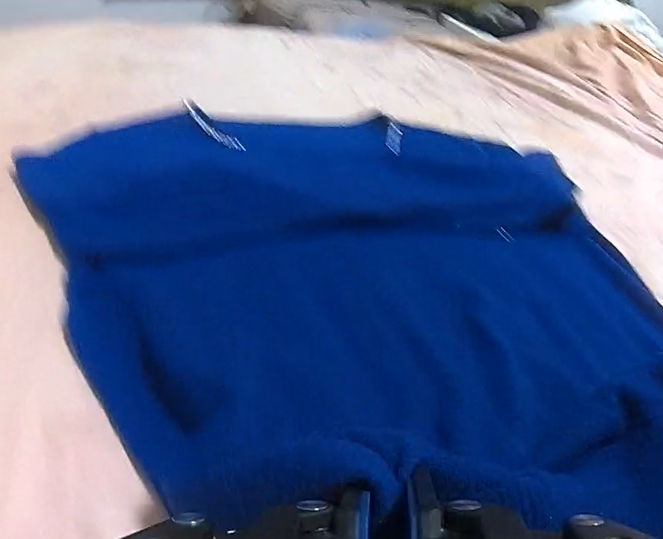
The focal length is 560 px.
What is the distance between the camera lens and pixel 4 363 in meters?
0.230

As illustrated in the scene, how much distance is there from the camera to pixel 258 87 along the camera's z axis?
586 mm

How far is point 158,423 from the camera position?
0.223 metres

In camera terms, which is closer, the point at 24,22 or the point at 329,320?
the point at 329,320

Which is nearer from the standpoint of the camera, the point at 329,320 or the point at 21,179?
the point at 329,320

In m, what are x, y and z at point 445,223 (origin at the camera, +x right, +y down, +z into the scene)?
(0.081, -0.034, 0.397)

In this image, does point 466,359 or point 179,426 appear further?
point 466,359

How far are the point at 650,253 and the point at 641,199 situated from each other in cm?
13.2

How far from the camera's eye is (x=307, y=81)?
2.060 feet

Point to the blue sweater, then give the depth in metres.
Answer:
(362, 311), 0.303 metres

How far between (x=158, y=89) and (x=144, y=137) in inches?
5.75

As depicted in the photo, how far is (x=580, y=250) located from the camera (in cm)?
41.7

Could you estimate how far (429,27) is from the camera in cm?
134.2

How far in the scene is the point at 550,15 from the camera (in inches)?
41.12

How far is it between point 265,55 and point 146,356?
54.8 cm

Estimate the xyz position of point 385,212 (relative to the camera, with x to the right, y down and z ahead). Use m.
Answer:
(0.036, -0.039, 0.378)

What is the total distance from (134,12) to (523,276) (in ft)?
4.757

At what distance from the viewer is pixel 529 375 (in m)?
0.283
